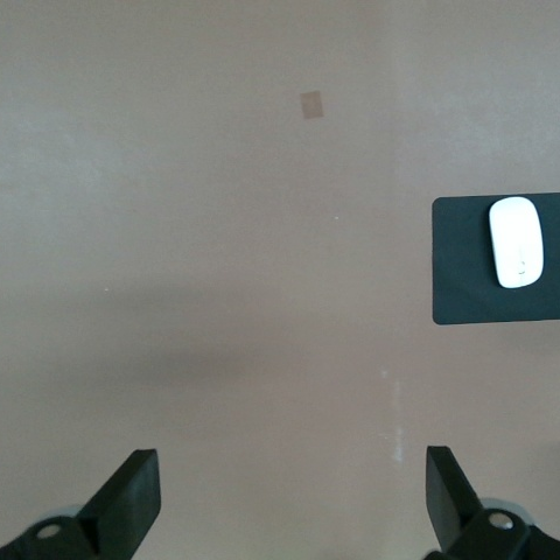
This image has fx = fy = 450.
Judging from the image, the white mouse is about 112 millimetres long.
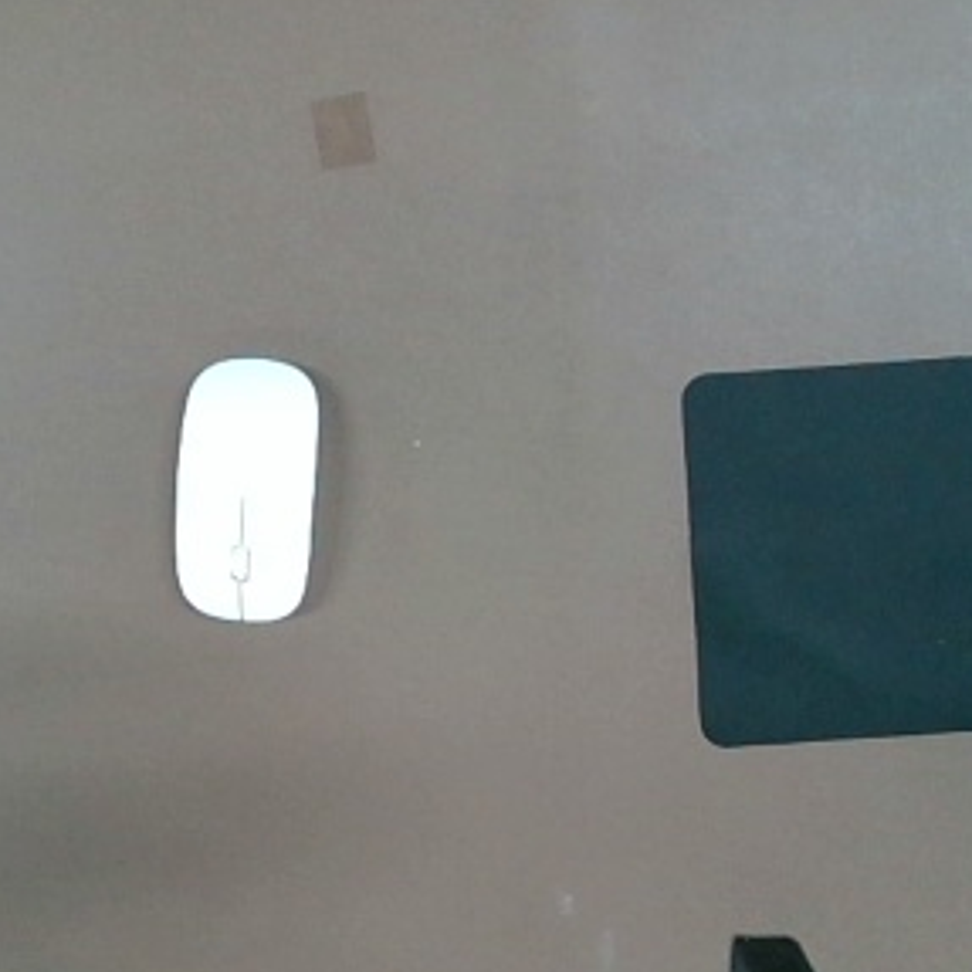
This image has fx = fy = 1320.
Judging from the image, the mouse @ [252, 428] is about 114 millimetres long.
